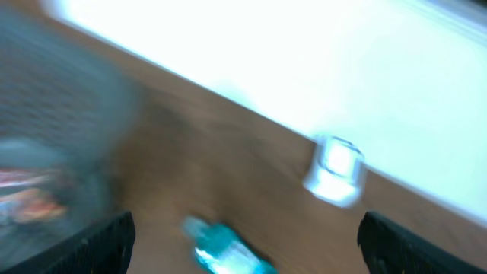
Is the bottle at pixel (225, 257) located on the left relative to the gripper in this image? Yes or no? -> Yes
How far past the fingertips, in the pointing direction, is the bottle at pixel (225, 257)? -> 20.3 centimeters
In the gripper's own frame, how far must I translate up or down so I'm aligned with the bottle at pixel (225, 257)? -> 28.0 centimeters down
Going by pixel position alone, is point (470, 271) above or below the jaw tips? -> Below
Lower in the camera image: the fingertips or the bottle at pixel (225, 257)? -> The bottle at pixel (225, 257)
